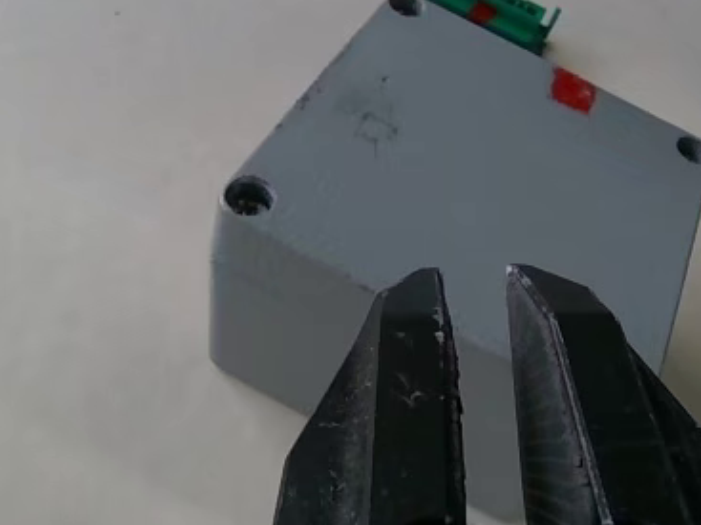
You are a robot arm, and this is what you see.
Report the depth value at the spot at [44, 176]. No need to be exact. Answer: 18 centimeters
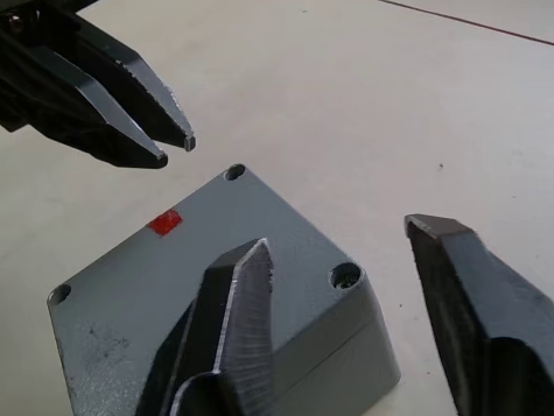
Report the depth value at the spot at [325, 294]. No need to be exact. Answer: 11 centimeters
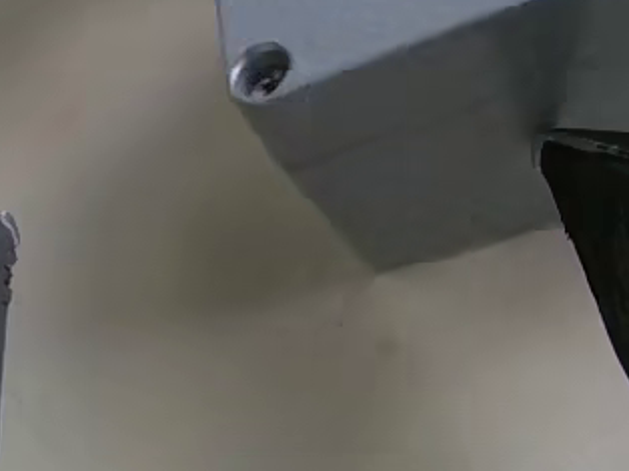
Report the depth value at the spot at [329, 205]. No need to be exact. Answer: 12 centimeters
